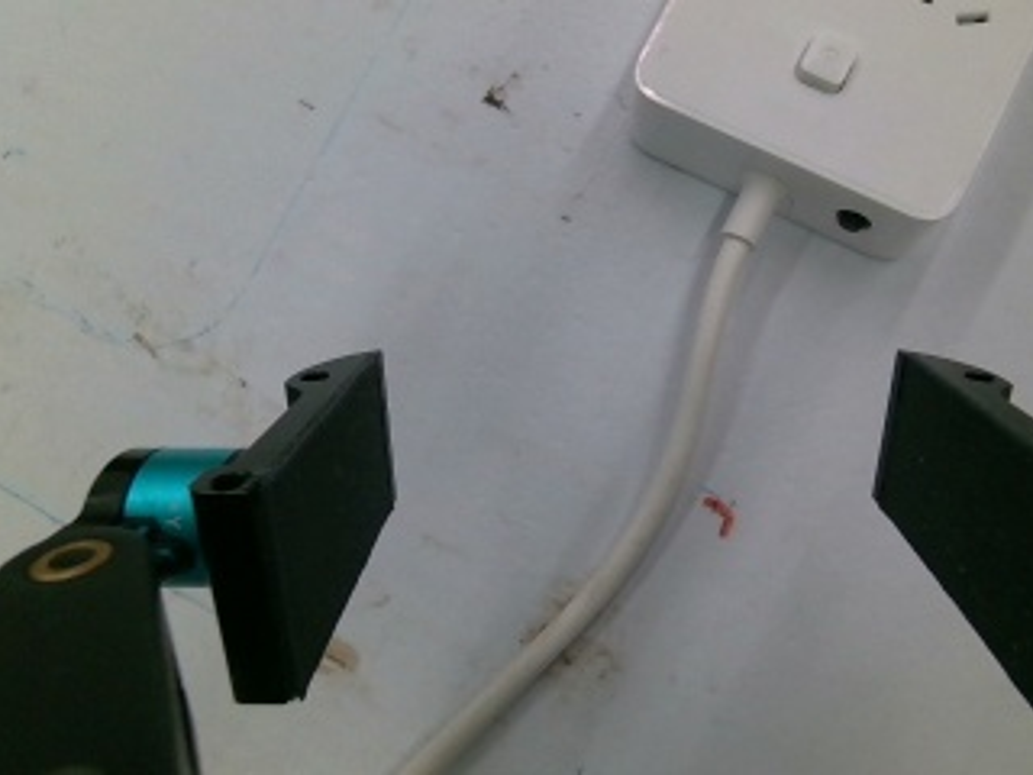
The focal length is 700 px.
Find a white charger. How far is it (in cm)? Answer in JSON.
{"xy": [844, 95], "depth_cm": 17.0}
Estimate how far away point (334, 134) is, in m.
0.210
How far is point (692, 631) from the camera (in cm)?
18.5
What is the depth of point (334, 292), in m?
0.204
